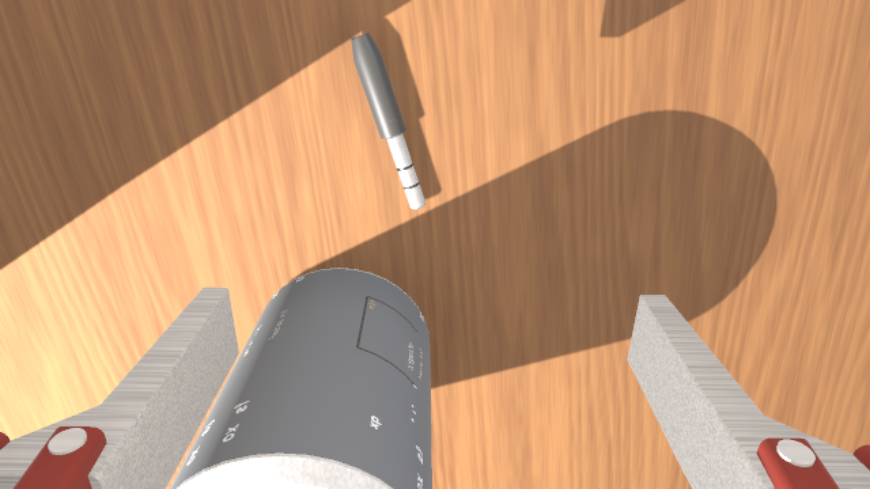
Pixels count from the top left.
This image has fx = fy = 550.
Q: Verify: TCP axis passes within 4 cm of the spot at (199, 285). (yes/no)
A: No
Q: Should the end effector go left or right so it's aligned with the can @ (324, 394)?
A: left
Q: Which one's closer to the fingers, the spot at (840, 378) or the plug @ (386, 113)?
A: plug @ (386, 113)
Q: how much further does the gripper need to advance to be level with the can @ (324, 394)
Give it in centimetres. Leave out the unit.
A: 1.5
